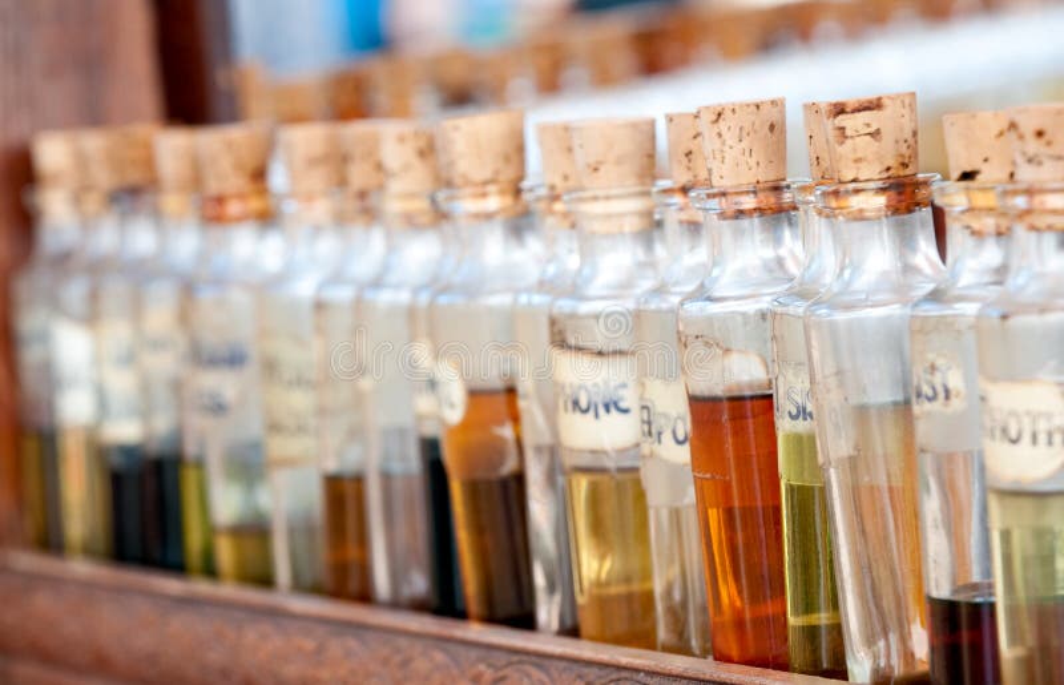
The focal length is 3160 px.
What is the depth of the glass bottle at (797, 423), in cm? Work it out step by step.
Opposite edges: (804, 105), (819, 674)
Physical size ≈ 11.9 cm
Size in the image = √((819 − 804)² + (674 − 105)²) = 569 px
Distance = focal length × physical size / size in the image = 3160 × 11.9 / 569 = 66.1 cm
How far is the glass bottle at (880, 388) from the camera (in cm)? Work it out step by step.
Opposite edges: (884, 96), (858, 684)
Physical size ≈ 12.0 cm
Size in the image = √((884 − 858)² + (684 − 96)²) = 589 px
Distance = focal length × physical size / size in the image = 3160 × 12.0 / 589 = 64.4 cm
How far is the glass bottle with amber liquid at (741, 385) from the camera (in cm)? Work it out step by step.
Opposite edges: (748, 102), (726, 661)
Physical size ≈ 11.8 cm
Size in the image = √((748 − 726)² + (661 − 102)²) = 559 px
Distance = focal length × physical size / size in the image = 3160 × 11.8 / 559 = 66.7 cm
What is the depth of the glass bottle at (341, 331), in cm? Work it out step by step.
Opposite edges: (356, 120), (335, 594)
Physical size ≈ 12.0 cm
Size in the image = √((356 − 335)² + (594 − 120)²) = 474 px
Distance = focal length × physical size / size in the image = 3160 × 12.0 / 474 = 80.0 cm
